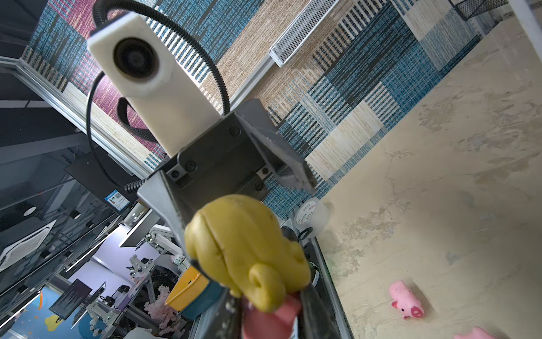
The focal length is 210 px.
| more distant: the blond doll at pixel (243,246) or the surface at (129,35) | surface at (129,35) |
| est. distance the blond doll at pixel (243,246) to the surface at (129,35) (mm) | 125 |
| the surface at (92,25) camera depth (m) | 0.598 |
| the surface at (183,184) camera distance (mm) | 164 |
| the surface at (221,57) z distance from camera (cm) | 62.4 |
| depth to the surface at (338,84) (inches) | 25.5 |
